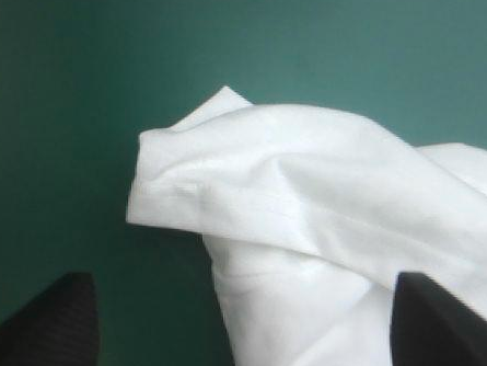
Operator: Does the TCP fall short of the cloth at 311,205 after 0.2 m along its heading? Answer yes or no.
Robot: no
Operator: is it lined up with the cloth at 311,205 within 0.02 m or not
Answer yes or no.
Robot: no
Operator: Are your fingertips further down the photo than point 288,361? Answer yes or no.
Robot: no
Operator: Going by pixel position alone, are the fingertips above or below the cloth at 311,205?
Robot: below
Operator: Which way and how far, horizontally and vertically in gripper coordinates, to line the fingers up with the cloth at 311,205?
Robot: right: 0.030 m, down: 0.028 m
